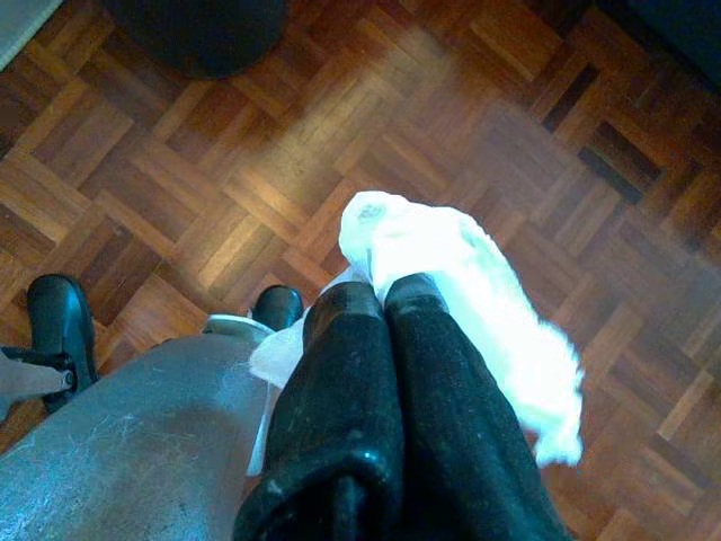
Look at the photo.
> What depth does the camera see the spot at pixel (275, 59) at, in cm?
65.1 cm
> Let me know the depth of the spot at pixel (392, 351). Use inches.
2.6 in
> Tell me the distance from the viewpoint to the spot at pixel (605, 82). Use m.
0.692 m
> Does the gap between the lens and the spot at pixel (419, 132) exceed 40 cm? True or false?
true
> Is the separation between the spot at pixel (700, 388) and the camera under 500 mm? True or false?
false
